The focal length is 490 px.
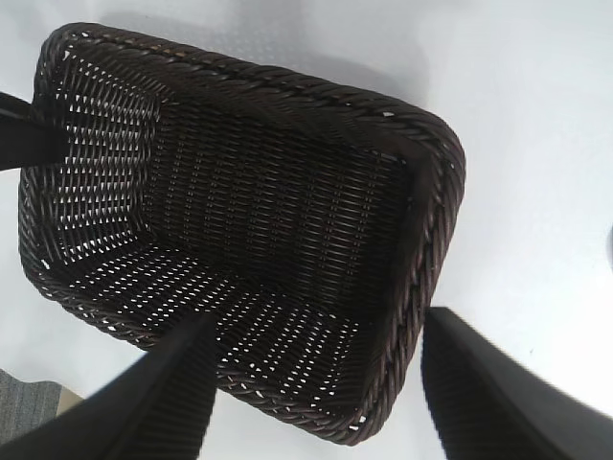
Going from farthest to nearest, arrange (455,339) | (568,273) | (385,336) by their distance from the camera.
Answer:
1. (568,273)
2. (385,336)
3. (455,339)

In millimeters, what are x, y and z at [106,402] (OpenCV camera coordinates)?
(-32, 29, 79)

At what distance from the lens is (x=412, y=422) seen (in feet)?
1.182

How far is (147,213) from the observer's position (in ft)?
1.380

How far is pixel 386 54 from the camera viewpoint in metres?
0.346

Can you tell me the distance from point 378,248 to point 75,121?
237 millimetres

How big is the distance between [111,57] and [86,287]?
0.163 meters

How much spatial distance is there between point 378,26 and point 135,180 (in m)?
0.231

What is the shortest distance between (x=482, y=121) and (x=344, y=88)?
121 mm

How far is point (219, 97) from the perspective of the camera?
341mm

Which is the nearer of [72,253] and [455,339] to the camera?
[455,339]

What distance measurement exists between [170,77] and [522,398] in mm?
308

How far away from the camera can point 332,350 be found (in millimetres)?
334

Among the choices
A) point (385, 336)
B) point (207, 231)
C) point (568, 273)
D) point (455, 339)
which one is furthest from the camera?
point (207, 231)

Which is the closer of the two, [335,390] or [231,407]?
[335,390]

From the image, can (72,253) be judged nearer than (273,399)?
No

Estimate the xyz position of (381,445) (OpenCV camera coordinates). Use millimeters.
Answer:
(54, 169, 370)

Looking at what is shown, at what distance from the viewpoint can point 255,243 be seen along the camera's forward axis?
15.13 inches

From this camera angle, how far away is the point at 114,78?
1.193 ft

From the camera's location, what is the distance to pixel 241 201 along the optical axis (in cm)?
38.6

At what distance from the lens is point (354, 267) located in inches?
14.08

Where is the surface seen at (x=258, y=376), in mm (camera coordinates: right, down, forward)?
(-32, 98, 306)
